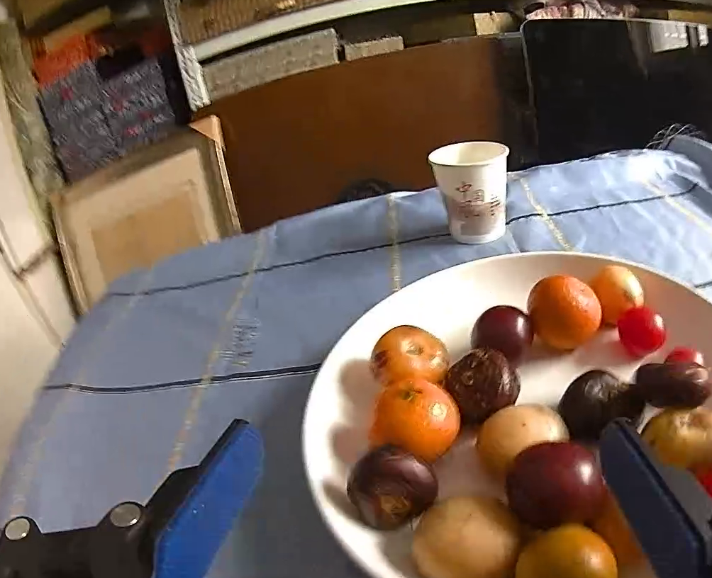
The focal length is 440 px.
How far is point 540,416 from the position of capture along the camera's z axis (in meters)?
0.18

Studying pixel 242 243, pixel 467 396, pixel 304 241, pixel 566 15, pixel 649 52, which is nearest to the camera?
pixel 467 396

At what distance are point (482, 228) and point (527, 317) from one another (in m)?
0.16

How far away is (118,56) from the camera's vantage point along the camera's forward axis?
3.877ft

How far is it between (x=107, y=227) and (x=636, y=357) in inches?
54.07

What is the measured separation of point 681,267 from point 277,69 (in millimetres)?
1138

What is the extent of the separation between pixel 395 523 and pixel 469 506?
0.04 m

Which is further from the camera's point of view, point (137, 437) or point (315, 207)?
point (315, 207)

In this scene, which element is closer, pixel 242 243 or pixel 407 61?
pixel 242 243

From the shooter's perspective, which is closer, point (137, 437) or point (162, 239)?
point (137, 437)

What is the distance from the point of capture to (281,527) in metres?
0.20

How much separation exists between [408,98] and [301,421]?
40.53 inches

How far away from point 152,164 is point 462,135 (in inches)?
34.77

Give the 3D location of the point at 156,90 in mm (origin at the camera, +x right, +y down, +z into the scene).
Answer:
(-640, -607, 1154)

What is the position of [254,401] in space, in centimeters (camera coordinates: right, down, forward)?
(-7.2, 7.7, 29.3)

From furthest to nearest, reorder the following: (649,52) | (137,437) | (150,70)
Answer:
(150,70)
(649,52)
(137,437)

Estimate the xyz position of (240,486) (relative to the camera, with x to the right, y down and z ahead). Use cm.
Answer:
(-3.1, 4.9, 10.1)

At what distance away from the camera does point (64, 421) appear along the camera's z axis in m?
0.31

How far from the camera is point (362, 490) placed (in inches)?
6.70

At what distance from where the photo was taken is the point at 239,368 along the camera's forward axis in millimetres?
328

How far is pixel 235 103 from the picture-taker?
1117 millimetres

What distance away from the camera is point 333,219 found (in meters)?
0.51

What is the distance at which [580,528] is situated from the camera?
0.12 m
